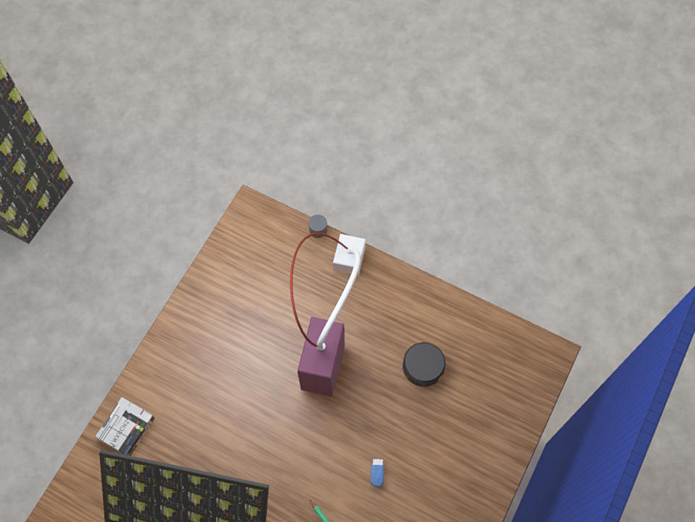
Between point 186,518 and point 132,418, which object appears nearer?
point 186,518

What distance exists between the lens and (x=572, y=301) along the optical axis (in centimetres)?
274.7

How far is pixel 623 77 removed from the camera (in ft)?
10.05

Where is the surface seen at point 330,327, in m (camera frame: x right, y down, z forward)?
(-0.031, 0.121, 1.651)

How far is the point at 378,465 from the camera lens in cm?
174.4

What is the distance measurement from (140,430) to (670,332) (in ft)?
3.26

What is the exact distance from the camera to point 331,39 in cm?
313.0

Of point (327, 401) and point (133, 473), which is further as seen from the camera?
point (327, 401)

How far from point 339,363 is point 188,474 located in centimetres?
38.9

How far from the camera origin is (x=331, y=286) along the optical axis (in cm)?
190.6

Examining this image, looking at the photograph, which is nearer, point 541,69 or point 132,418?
point 132,418

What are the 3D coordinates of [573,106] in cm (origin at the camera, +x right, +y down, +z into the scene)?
(75.3, -51.5, 301.9)

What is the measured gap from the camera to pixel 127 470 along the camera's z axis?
5.295 feet

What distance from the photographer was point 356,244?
1892 mm

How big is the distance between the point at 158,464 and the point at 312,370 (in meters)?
0.32

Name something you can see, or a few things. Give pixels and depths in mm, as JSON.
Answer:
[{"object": "plug", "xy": [377, 473], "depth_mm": 1739}, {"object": "cylinder", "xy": [318, 225], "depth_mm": 1922}]

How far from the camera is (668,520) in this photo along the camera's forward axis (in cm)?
249.5

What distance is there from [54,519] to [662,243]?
1.97 meters
